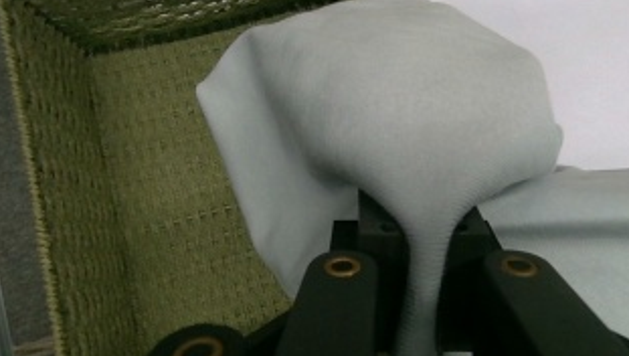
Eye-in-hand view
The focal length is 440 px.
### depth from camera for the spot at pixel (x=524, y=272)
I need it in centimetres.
Depth: 7.1 cm.

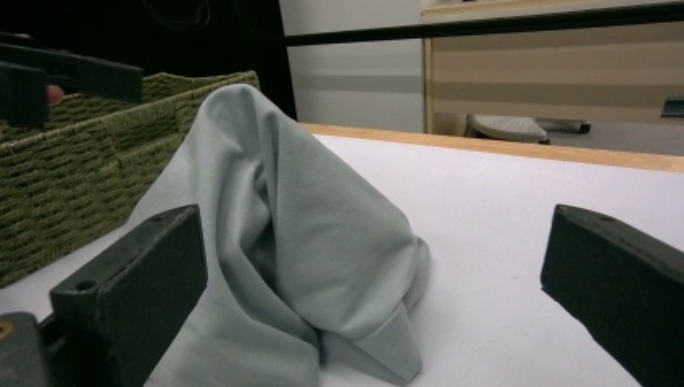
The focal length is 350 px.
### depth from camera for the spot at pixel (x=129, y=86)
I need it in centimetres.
Depth: 27.2 cm.

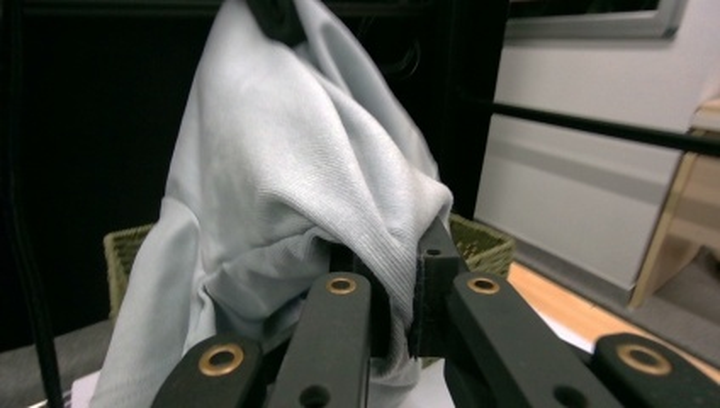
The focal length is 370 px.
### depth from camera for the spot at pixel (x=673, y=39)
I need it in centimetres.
Depth: 108.0 cm.

